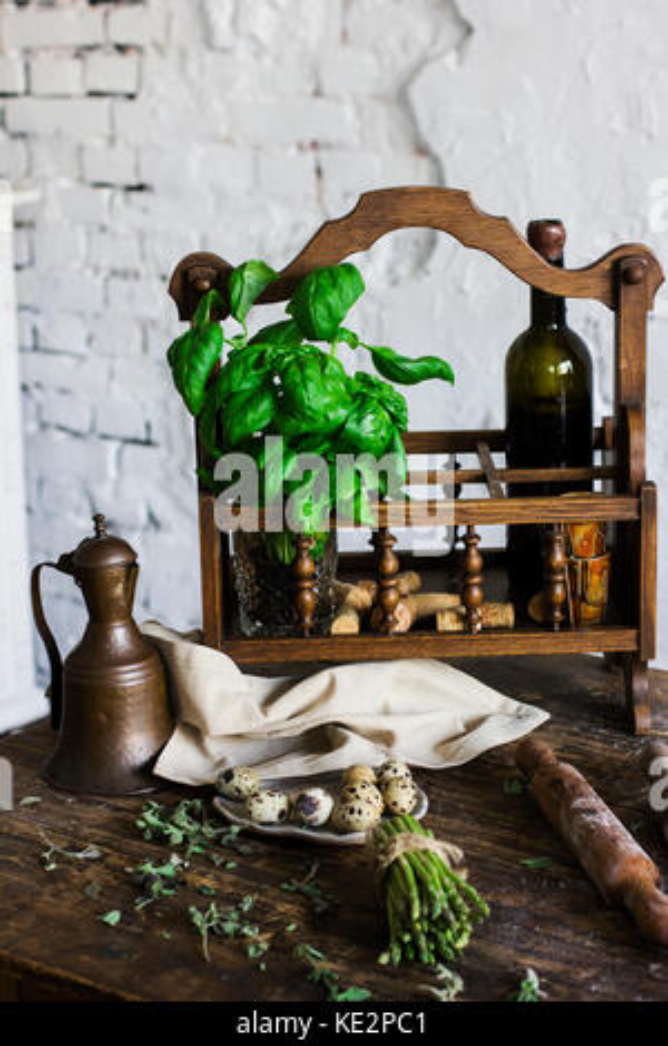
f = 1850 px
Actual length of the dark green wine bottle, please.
around 0.30 metres
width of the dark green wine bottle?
around 0.07 metres
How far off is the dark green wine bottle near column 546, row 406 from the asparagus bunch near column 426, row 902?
around 0.51 metres
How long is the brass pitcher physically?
around 0.20 metres
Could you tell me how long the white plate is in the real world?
around 0.14 metres
